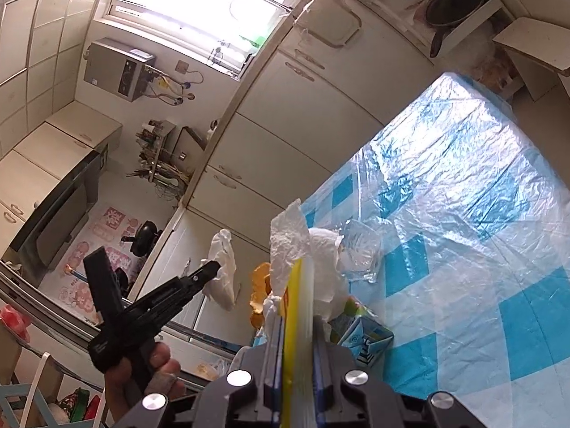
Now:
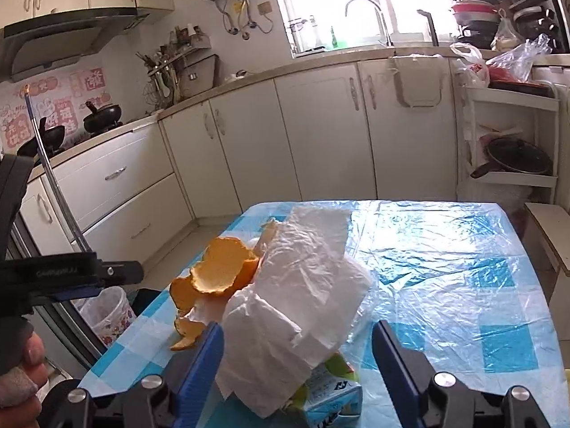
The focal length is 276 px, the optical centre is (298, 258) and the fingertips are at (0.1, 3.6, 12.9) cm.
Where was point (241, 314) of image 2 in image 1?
[272, 312]
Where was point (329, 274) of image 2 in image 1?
[306, 253]
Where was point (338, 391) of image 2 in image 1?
[353, 328]
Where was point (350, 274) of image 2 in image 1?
[318, 243]
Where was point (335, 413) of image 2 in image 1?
[364, 343]
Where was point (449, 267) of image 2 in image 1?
[427, 165]
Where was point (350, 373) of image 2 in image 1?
[358, 309]
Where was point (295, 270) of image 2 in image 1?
[285, 265]
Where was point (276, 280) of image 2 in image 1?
[280, 278]
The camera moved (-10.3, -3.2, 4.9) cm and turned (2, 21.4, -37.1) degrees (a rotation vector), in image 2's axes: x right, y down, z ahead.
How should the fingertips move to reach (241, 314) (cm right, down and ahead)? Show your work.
In image 1: (272, 312)
Lens distortion: small
Corrected for the turn = (272, 312) rotated by (-2, -21.4, 37.1) degrees = (129, 263)
Shift in x = 129 - 241 = -112 px
Pixels from centre = 129 - 298 = -169 px
Depth = (focal length * move right - pixels from centre * move ahead) / shift = (276 * (-10.3) - (-169) * 4.9) / (-112) = (-2842.8 - (-828.1)) / (-112) = -2014.7 / (-112) = 18.0 cm
Right of the camera = (x - centre x) * depth / focal length = (241 - 298) * 18.0 / 276 = -3.7 cm
Down from the camera = (y - centre y) * depth / focal length = (314 - 258) * 18.0 / 276 = 3.7 cm
Offset = (right, down, depth) - fingertips = (-3.7, 3.7, 18.0) - (0.1, 3.6, 12.9) = (-3.8, 0.1, 5.1) cm
Would the fingertips close on that exact spot? no
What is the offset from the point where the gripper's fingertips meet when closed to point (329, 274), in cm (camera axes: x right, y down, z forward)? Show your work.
In image 1: (306, 253)
Lens distortion: small
Corrected for the turn = (306, 253) rotated by (-2, -21.4, 37.1) degrees = (205, 234)
Shift in x = 205 - 329 = -124 px
Pixels from centre = 205 - 298 = -93 px
Depth = (focal length * move right - pixels from centre * move ahead) / shift = (276 * (-10.3) - (-93) * 4.9) / (-124) = (-2842.8 - (-455.7)) / (-124) = -2387.1 / (-124) = 19.3 cm
Right of the camera = (x - centre x) * depth / focal length = (329 - 298) * 19.3 / 276 = 2.2 cm
Down from the camera = (y - centre y) * depth / focal length = (274 - 258) * 19.3 / 276 = 1.1 cm
Offset = (right, down, depth) - fingertips = (2.2, 1.1, 19.3) - (0.1, 3.6, 12.9) = (2.1, -2.5, 6.4) cm
Would the fingertips close on that exact spot? no
